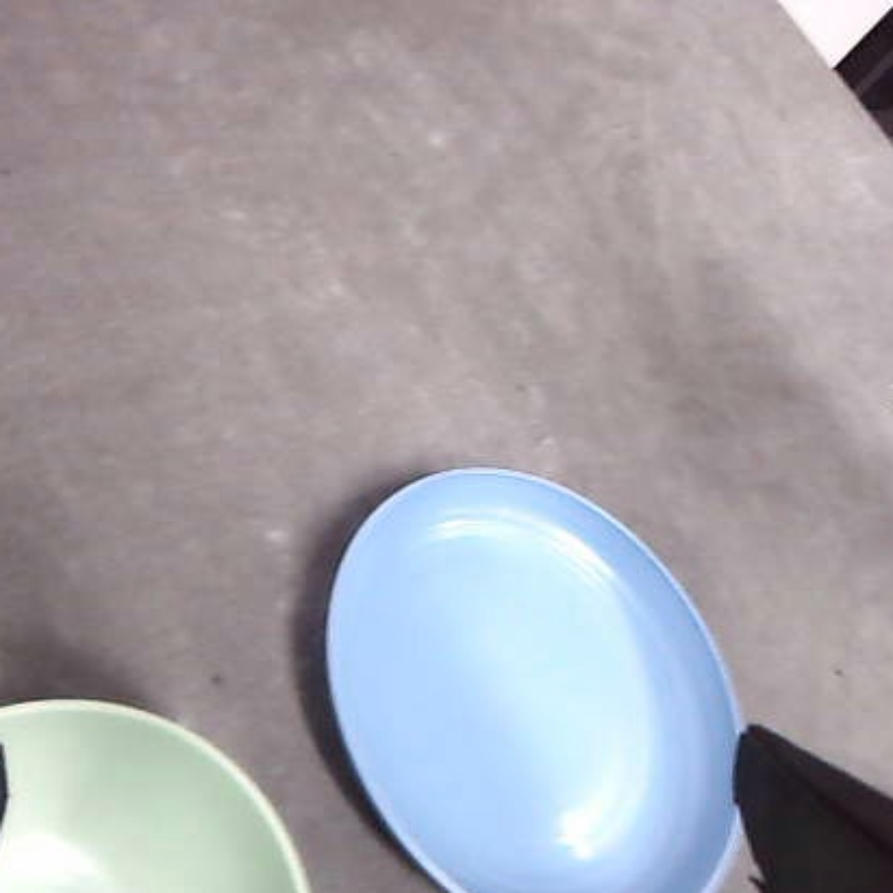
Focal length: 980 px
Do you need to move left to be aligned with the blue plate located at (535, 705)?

No.

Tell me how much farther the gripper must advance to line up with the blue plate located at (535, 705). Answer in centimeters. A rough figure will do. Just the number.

26

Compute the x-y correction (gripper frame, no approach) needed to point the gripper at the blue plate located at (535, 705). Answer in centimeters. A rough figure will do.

right: 7 / down: 15

